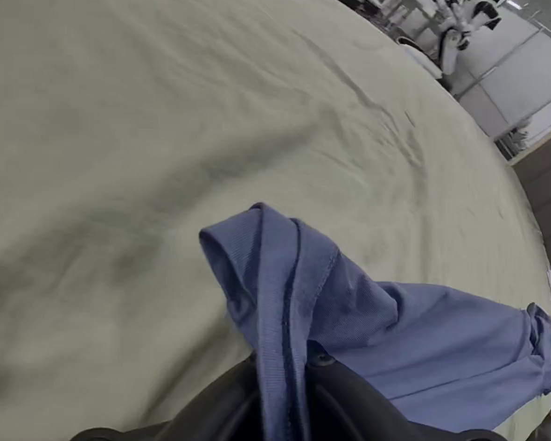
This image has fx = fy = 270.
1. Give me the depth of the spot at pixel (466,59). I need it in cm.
268.9 centimetres.
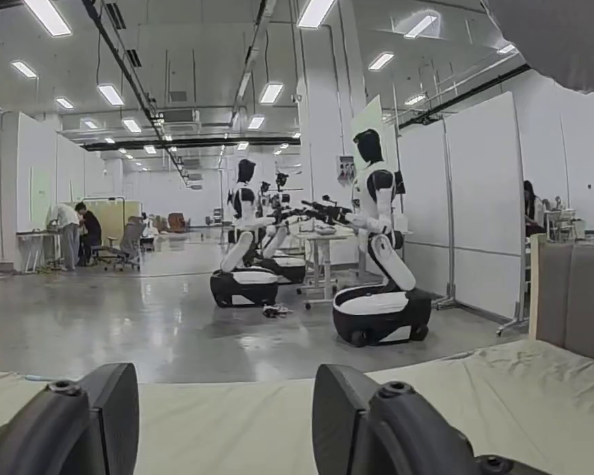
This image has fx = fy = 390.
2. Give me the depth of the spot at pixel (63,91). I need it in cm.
729.6 centimetres.
